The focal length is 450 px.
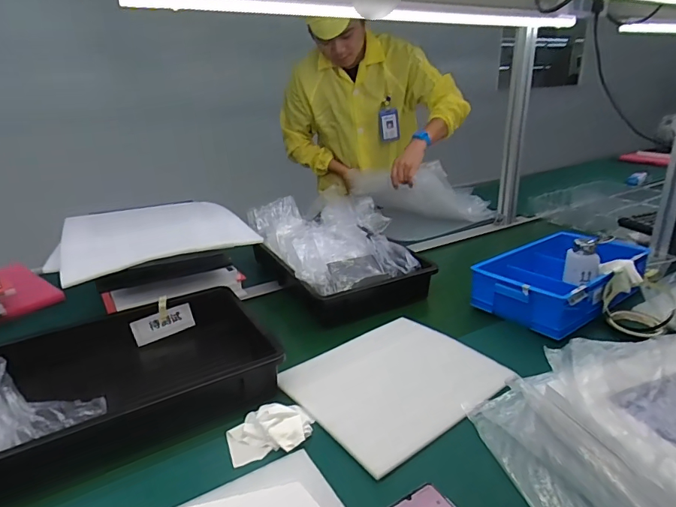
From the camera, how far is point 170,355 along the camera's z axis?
2.689ft

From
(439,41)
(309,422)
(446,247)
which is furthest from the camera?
(439,41)

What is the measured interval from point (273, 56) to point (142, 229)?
83.4 cm

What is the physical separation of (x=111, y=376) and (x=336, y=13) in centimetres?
103.9

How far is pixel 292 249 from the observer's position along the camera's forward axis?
912 mm

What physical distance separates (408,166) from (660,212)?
0.60 metres

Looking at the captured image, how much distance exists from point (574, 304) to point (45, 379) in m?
0.90

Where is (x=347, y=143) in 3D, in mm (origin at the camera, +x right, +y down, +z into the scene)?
(31, -366, 1486)

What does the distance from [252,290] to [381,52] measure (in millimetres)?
882

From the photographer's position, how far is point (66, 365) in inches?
29.31

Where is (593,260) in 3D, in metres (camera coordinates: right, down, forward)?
(0.472, 0.013, 0.825)

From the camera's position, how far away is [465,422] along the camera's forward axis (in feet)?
1.97

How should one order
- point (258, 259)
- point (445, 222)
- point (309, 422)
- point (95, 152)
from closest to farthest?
point (309, 422), point (258, 259), point (445, 222), point (95, 152)

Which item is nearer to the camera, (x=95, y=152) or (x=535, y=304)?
(x=535, y=304)

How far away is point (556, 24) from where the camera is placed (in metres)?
1.17

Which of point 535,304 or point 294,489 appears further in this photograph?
point 535,304

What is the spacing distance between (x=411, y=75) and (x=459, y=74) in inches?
27.47

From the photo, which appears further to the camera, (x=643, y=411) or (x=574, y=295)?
(x=574, y=295)

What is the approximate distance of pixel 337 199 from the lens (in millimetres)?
1149

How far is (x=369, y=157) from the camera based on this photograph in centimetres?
151.4

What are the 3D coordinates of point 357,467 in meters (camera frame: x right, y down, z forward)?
(0.024, 0.262, 0.547)

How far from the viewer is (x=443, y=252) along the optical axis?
1502 mm

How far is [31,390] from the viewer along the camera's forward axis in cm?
71.4
